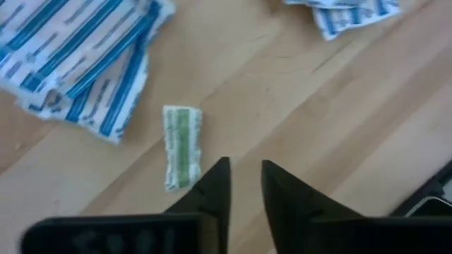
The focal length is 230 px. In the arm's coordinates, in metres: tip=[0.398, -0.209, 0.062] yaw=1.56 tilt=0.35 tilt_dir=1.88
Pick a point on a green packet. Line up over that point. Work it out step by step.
Green packet: pixel (181, 145)
Where the gripper would land: (222, 144)
Error right in the image ≈ -0.026 m
Error up in the image ≈ 0.002 m
Image right, in the arm's axes = (cos(yaw), sin(yaw)) = (cos(1.56), sin(1.56)) = (0.011, 1.000)
Image up, in the arm's axes = (-sin(yaw), cos(yaw)) = (-1.000, 0.011)
Move = error right * image right + error up * image up = -0.026 * (0.011, 1.000) + 0.002 * (-1.000, 0.011) = (-0.002, -0.026) m
New position = tip + move = (0.398, -0.209) + (-0.002, -0.026) = (0.396, -0.235) m
Distance to move = sqrt((-0.002)^2 + (-0.026)^2) = 0.026 m
Already lined up (within 0.02 m)? 0.026 >= 0.02, so no
